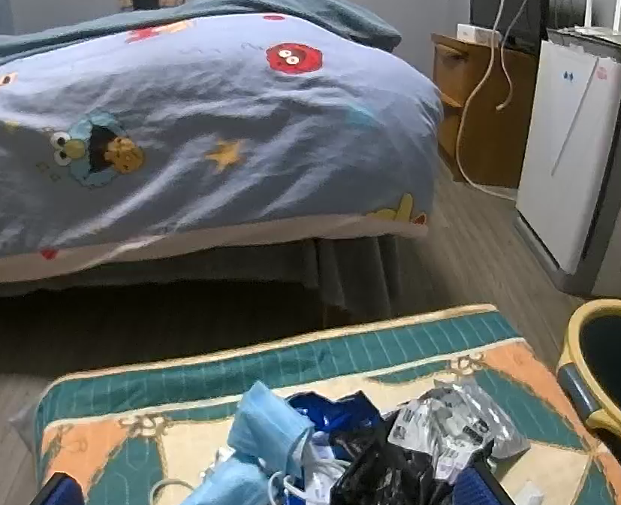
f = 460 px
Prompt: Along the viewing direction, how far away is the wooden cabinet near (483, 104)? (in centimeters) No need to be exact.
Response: 141 cm, roughly.

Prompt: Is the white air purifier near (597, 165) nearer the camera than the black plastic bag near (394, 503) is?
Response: No

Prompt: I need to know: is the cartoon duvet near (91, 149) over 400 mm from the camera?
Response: Yes

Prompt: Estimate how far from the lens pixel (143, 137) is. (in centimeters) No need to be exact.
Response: It's 62 cm away.

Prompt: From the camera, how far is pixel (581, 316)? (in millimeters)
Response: Approximately 487 mm.

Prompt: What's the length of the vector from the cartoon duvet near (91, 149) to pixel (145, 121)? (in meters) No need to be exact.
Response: Best guess: 0.09 m.

